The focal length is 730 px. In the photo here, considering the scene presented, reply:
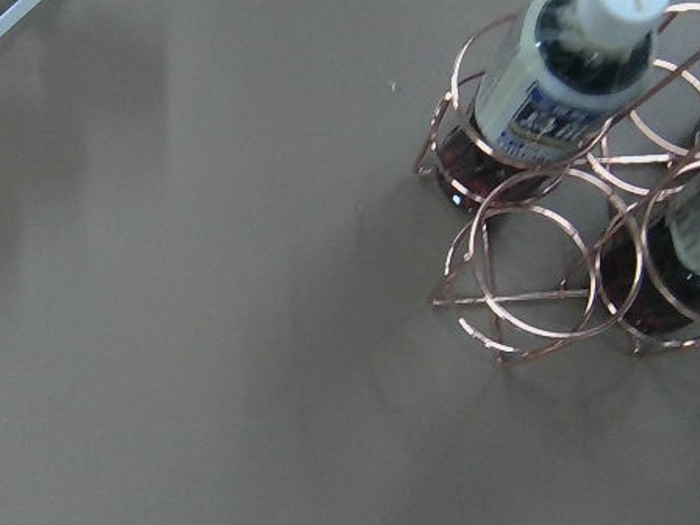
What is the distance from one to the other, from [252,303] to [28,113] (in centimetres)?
20.3

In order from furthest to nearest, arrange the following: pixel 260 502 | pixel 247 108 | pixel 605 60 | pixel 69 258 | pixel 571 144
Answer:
pixel 247 108, pixel 69 258, pixel 260 502, pixel 571 144, pixel 605 60

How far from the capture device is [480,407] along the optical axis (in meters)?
0.458

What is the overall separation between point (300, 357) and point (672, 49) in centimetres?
33.8

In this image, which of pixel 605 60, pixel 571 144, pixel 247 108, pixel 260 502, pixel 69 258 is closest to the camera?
pixel 605 60

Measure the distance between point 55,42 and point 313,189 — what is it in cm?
20.9

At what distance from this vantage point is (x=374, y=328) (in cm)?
46.5

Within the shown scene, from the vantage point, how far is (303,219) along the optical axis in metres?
0.480

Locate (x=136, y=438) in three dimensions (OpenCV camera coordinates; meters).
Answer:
(-0.131, 0.108, 0.435)

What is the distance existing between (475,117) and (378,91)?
0.402 ft

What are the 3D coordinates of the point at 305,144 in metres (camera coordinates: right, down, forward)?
(-0.030, -0.080, 0.493)

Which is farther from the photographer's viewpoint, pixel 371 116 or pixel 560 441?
pixel 371 116

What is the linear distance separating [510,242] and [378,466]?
0.552 feet

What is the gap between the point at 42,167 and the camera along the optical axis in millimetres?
474

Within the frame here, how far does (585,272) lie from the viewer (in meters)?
0.486

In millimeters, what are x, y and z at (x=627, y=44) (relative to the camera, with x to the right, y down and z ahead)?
(112, -88, 307)

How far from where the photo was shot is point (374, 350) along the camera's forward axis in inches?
18.16

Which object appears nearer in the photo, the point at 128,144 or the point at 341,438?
the point at 341,438

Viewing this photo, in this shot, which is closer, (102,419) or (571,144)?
(571,144)

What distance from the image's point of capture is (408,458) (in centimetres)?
44.6

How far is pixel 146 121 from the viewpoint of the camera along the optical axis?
488 millimetres

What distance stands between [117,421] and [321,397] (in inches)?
4.99

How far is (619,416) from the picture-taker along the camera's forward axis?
46.3cm
